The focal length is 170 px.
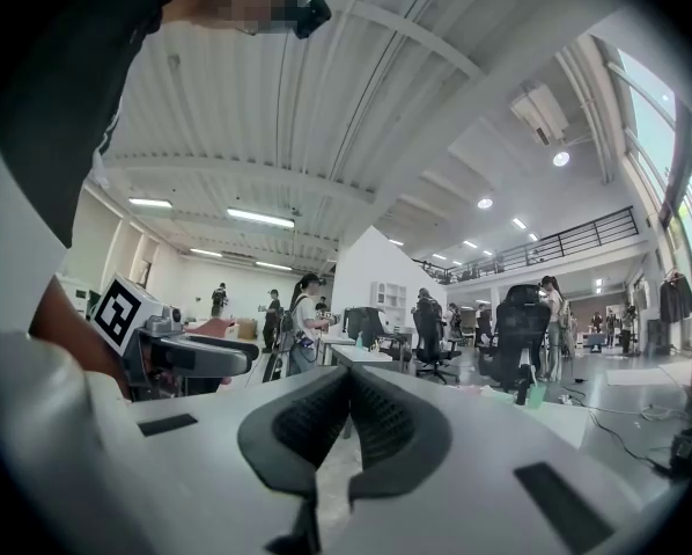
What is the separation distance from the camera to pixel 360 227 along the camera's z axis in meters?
3.04

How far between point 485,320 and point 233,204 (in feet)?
18.49

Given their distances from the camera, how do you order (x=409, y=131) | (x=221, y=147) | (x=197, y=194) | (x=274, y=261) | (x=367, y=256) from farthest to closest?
(x=274, y=261)
(x=367, y=256)
(x=197, y=194)
(x=221, y=147)
(x=409, y=131)

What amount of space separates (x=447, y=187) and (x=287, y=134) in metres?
6.17

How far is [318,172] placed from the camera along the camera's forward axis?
2182 mm

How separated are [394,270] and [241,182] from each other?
417.6cm

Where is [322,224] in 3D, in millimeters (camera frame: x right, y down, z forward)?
(-497, -1113, 3557)

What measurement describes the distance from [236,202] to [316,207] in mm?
1594

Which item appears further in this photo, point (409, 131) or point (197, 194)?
point (197, 194)

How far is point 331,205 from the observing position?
291.2 cm

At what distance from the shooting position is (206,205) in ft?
9.87

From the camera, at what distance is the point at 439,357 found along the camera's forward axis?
84.32 inches

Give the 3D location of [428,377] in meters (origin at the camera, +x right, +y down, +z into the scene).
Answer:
(1.294, 1.568, 2.376)

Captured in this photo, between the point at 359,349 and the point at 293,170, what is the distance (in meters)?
2.53

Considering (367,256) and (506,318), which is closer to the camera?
(506,318)

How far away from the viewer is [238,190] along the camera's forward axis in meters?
2.60

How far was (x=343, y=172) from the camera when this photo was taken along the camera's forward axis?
2.14 m

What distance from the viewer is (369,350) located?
6.324 ft

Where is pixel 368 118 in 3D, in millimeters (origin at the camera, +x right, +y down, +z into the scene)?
(216, -1578, 1381)

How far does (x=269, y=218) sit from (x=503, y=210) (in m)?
7.77

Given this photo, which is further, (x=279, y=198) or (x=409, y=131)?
(x=279, y=198)

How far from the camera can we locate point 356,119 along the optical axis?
1.41 meters

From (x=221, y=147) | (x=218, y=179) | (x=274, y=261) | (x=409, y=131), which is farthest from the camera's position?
(x=274, y=261)
